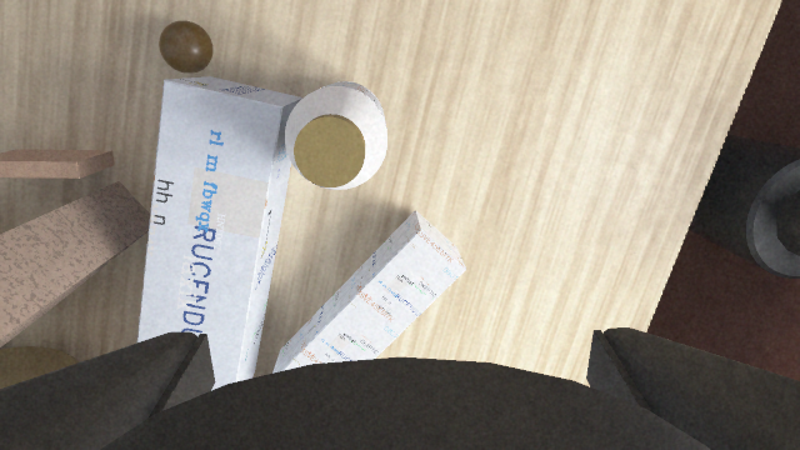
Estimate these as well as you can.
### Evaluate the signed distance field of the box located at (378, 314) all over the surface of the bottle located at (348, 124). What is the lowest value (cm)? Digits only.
5.1

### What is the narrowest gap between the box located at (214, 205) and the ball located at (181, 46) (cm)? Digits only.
0.4

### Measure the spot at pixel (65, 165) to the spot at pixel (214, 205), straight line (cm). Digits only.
10.1

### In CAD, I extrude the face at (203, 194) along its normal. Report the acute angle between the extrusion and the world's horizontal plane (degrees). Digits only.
90

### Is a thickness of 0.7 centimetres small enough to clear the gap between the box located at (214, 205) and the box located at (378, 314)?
yes

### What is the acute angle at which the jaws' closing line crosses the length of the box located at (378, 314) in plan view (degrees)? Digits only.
46

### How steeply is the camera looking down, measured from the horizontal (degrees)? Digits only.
73

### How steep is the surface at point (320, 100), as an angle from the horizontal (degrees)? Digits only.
65

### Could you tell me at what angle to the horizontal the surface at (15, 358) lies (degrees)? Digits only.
90

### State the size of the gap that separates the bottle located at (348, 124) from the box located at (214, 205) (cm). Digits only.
0.5

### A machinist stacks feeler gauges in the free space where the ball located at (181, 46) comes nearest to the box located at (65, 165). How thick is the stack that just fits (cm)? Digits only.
7.3

